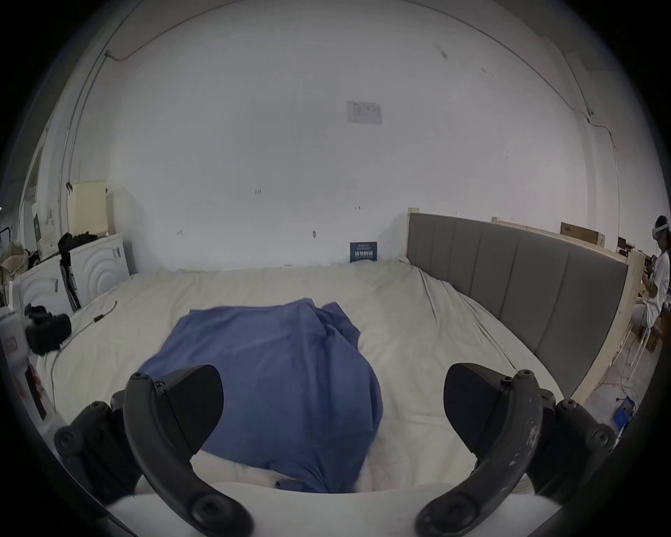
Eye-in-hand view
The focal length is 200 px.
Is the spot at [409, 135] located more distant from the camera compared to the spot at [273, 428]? yes
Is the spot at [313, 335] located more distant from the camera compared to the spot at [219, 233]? no
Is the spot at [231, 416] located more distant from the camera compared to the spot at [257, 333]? no
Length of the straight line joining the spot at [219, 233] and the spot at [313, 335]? ~104.9 cm
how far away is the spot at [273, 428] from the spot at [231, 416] ~8.5 cm
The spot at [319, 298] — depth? ~72.9 cm
